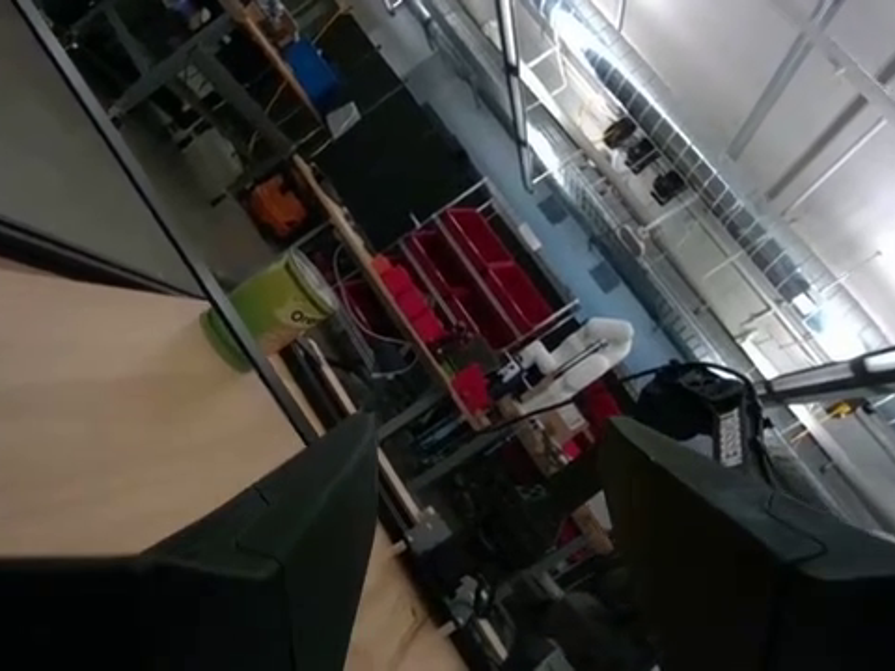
<question>Give me the range from the camera to the can at x=282, y=301. Reply in plain English.</question>
<answer>The can at x=282, y=301 is at a depth of 51.9cm.</answer>
<question>What lateral offset do the fingertips have to make up to be aligned with the can at x=282, y=301? Reply in plain English.</question>
<answer>The left/right gap between the gripper fingers and the can at x=282, y=301 measures 14.9cm to the left.</answer>
